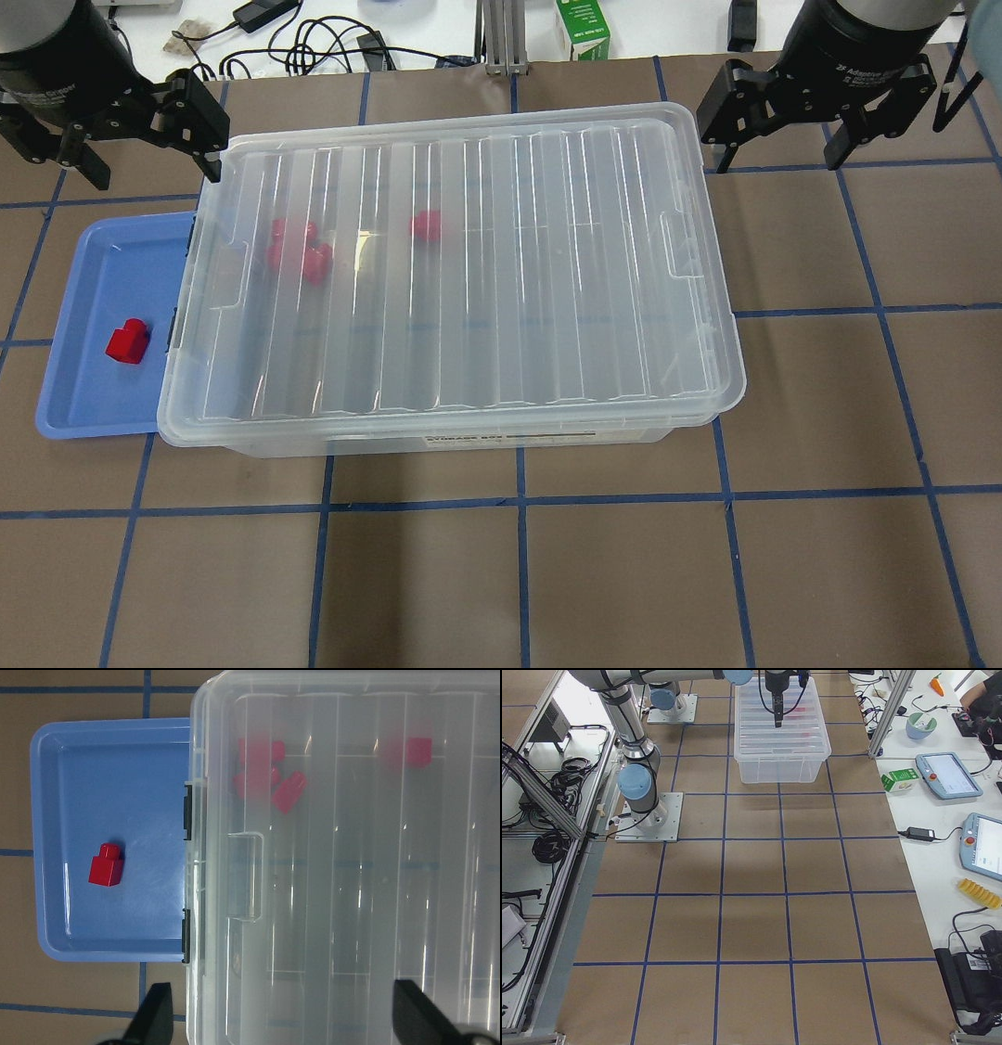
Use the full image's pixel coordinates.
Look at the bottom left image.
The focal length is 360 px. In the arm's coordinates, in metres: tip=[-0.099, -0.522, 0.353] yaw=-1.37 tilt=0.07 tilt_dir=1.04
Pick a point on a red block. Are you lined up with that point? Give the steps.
Red block: at (106, 865)
Where the gripper would land: (273, 884)
Offset right in the picture ≈ -0.225 m
Offset up in the picture ≈ 0.031 m
Picture right, in the arm's axes = (cos(yaw), sin(yaw)) = (cos(-1.37), sin(-1.37)) = (0.199, -0.980)
Picture up, in the arm's axes = (-sin(yaw), cos(yaw)) = (0.980, 0.199)
Move = offset right × picture right + offset up × picture up = -0.225 × (0.199, -0.980) + 0.031 × (0.980, 0.199) = (-0.014, 0.227) m
Goal = tip + move = (-0.099, -0.522) + (-0.014, 0.227) = (-0.113, -0.295) m
Length of the move = √((-0.014)² + 0.227²) = 0.227 m
Lined up (within 0.02 m)? 0.227 ≥ 0.02, so no
